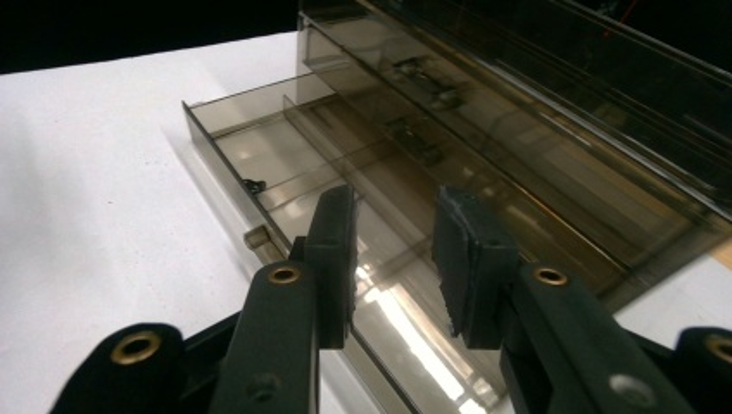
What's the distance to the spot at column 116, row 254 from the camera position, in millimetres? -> The depth is 184 millimetres.
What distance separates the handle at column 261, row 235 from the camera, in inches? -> The depth is 7.2 inches.
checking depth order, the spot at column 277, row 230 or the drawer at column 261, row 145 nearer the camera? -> Closer: the spot at column 277, row 230
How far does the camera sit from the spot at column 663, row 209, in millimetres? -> Maybe 118 millimetres.
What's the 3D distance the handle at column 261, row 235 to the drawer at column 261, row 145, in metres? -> 0.088 metres or so.
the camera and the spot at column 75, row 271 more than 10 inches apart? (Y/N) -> N
